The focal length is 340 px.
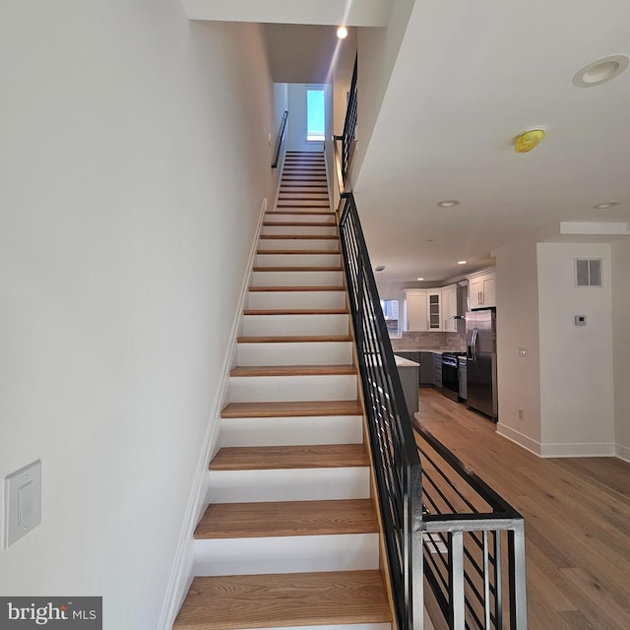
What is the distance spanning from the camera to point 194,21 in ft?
5.48

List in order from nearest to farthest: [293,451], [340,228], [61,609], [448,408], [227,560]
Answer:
[61,609] → [227,560] → [293,451] → [340,228] → [448,408]

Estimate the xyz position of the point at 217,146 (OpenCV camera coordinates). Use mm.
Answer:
(-597, -1029, 2082)

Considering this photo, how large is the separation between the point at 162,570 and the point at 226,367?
3.79 ft

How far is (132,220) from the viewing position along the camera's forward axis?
1.07 meters

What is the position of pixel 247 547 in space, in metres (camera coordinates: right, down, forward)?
(-0.30, 1.05, 1.54)

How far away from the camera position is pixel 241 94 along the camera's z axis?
2871 mm

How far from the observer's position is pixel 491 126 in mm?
1829

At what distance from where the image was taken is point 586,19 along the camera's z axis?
1177 mm

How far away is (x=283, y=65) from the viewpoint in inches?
194

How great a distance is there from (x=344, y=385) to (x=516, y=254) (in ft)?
11.5

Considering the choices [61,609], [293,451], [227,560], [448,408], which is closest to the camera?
[61,609]

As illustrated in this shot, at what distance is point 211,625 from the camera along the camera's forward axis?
50.1 inches

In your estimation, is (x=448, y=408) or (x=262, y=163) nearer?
(x=262, y=163)

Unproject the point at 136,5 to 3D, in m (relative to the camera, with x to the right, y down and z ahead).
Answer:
(-0.58, -1.01, 1.11)

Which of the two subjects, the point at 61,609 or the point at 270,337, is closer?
the point at 61,609

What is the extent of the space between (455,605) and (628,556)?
211 centimetres

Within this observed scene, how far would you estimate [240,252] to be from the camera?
9.14 feet

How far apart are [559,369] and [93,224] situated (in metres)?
4.77

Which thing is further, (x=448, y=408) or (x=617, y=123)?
(x=448, y=408)

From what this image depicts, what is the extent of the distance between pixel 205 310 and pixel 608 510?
11.7 feet

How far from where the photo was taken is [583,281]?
4.10 m

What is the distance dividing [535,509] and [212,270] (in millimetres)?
3153
